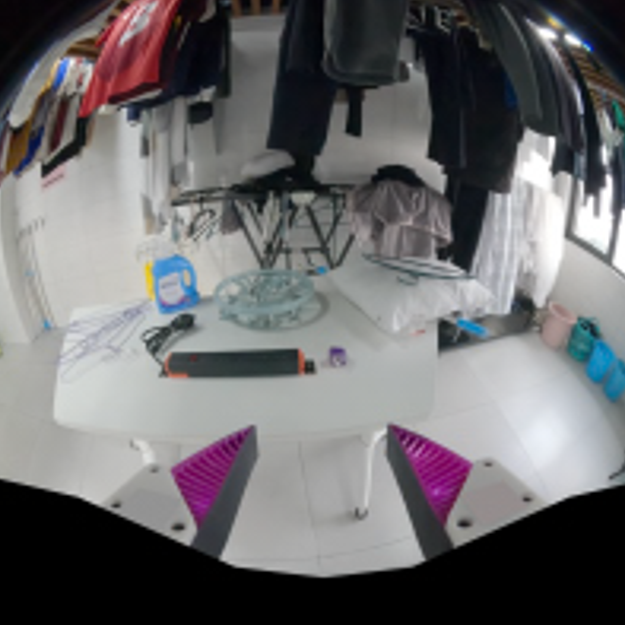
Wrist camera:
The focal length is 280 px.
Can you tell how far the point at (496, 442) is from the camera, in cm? 123.5 centimetres
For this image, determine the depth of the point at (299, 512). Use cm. 96.9 centimetres
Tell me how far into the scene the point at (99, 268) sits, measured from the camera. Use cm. 178.1 centimetres
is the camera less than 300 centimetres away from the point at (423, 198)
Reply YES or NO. YES
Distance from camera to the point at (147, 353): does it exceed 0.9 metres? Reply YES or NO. NO
